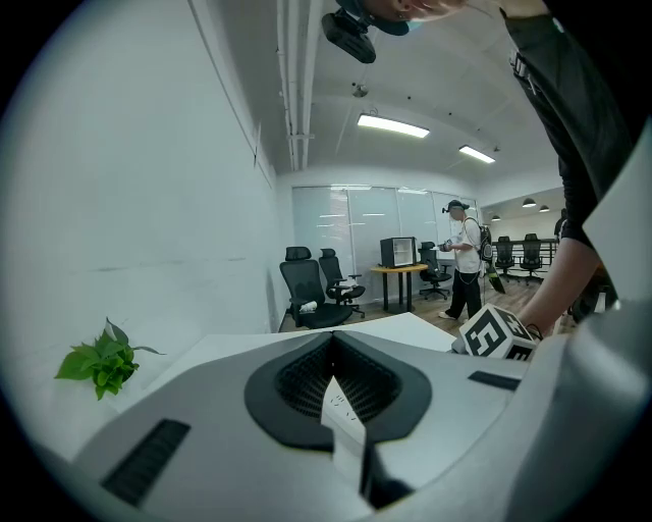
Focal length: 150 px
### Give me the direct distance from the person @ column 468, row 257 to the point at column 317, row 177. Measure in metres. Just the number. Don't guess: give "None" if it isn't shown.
2.75

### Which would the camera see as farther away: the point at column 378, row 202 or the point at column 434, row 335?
point at column 378, row 202

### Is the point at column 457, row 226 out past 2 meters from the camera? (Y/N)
Y.

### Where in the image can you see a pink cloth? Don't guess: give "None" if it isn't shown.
None

